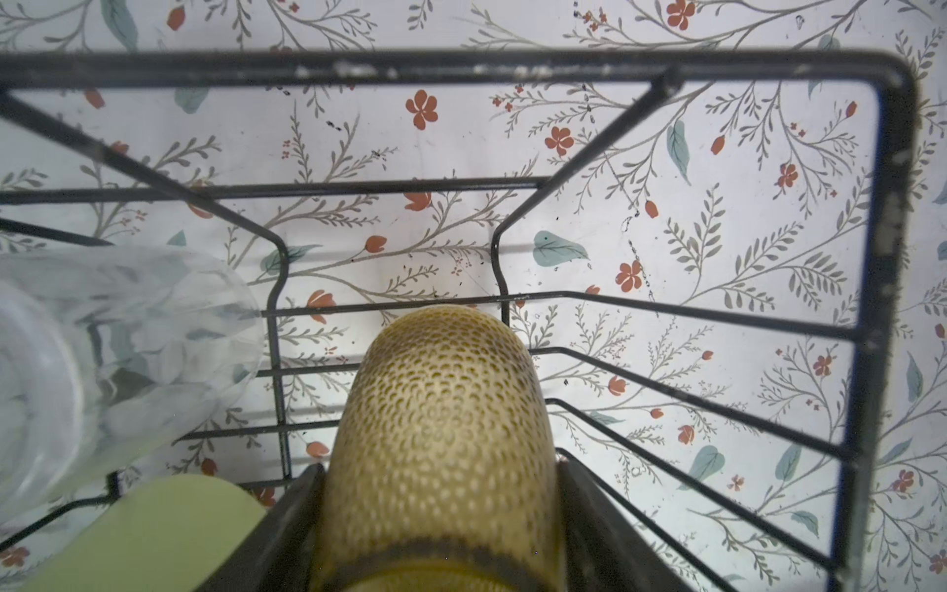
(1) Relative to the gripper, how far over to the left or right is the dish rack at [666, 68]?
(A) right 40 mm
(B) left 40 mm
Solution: (A) right 40 mm
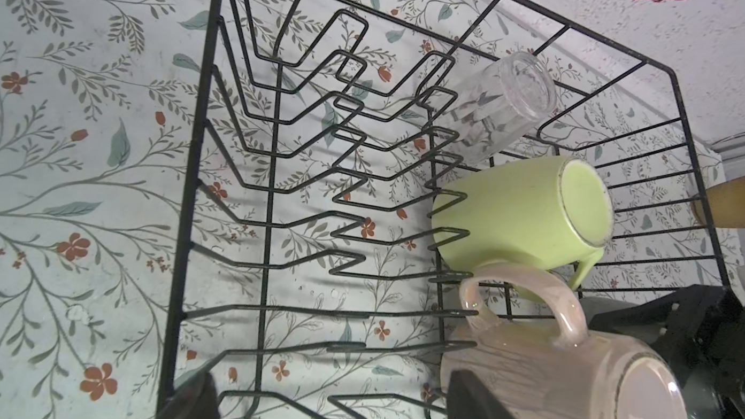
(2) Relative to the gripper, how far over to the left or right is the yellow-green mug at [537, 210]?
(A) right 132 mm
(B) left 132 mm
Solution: (A) right 132 mm
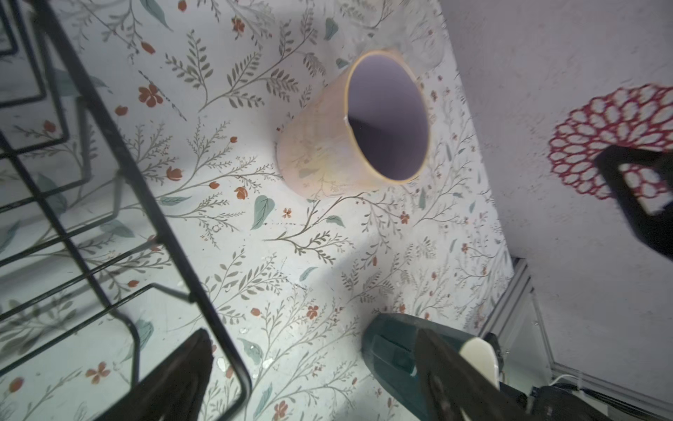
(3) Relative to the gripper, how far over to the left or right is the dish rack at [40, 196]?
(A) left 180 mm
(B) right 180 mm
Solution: (A) left 180 mm
